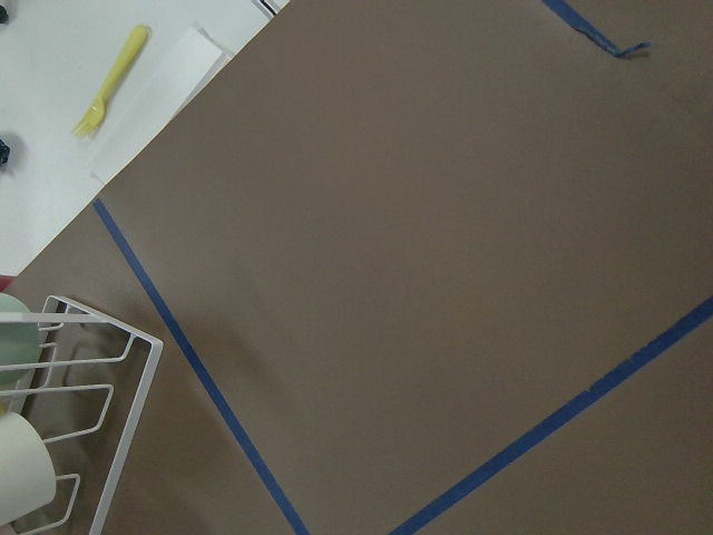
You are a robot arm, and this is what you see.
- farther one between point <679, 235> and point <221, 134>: point <221, 134>
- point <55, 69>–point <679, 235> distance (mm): 714
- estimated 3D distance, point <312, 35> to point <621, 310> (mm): 325
